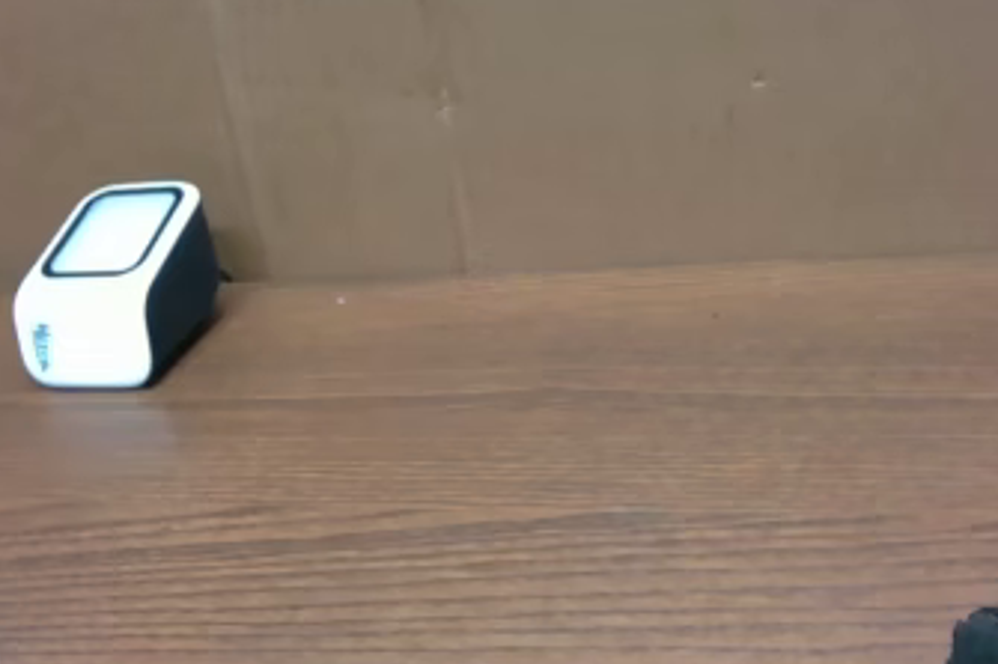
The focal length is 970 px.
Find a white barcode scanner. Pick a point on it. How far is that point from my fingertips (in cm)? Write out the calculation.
Where the fingertips would meet: at (483, 654), depth ≈ 9.5 cm
White barcode scanner: at (114, 305), depth ≈ 55.5 cm
Ahead = object depth − fingertip depth = 55.5 − 9.5 = 46.0 cm
Right of the fingertips ≈ -21.3 cm
Down from the fingertips ≈ -3.2 cm
Total distance = √(ahead² + right² + down²) = √(46.0² + (-21.3)² + (-3.2)²) = 50.8 cm
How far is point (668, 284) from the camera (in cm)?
60.9
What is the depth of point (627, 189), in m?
0.62
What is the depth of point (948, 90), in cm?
55.3
